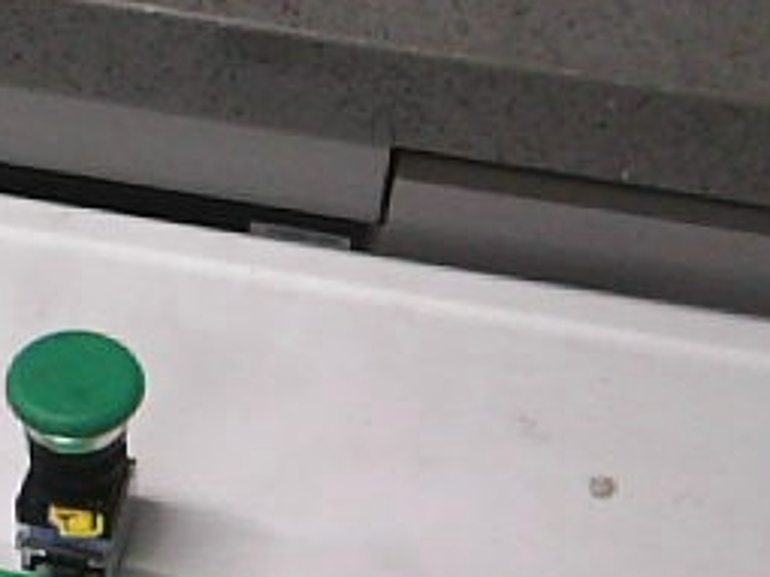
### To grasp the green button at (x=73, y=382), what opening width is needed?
around 3.7cm

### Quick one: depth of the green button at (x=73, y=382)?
around 40.5cm

